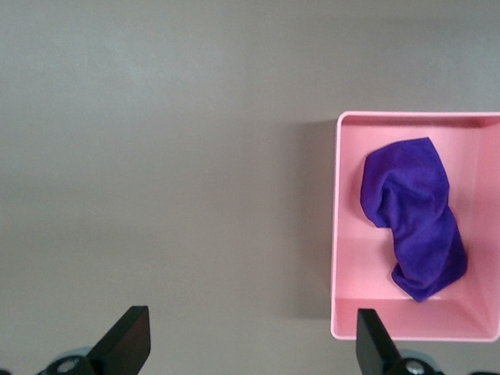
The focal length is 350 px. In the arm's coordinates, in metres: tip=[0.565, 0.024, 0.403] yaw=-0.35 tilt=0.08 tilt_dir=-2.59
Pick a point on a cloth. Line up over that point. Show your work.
Cloth: pixel (404, 186)
Spot straight below the gripper: (283, 181)
Gap right in the image: about 0.183 m
Gap up in the image: about -0.003 m
Image right, in the arm's axes = (cos(yaw), sin(yaw)) = (cos(-0.35), sin(-0.35)) = (0.939, -0.343)
Image up, in the arm's axes = (-sin(yaw), cos(yaw)) = (0.343, 0.939)
Move = gap right * image right + gap up * image up = 0.183 * (0.939, -0.343) + (-0.003) * (0.343, 0.939) = (0.171, -0.066) m
New position = tip + move = (0.565, 0.024) + (0.171, -0.066) = (0.736, -0.042) m
Distance to move = sqrt(0.171^2 + (-0.066)^2) = 0.183 m
Lined up before moving (within 0.02 m)? 0.183 >= 0.02, so no
